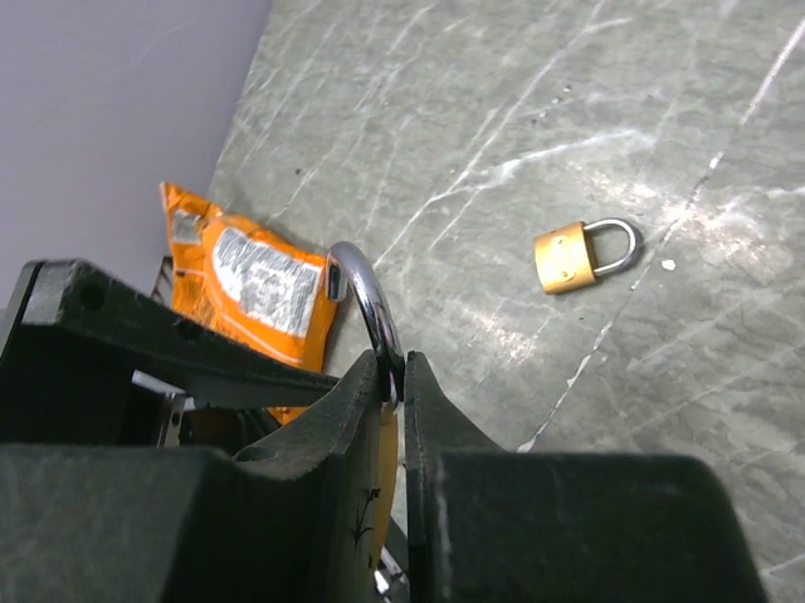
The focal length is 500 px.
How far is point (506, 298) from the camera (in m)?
0.324
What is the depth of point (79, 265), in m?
0.140
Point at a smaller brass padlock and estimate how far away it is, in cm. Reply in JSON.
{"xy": [562, 251], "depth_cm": 28.7}
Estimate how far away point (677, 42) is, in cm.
26.6
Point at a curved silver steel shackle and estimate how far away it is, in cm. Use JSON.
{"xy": [347, 264], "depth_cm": 14.2}
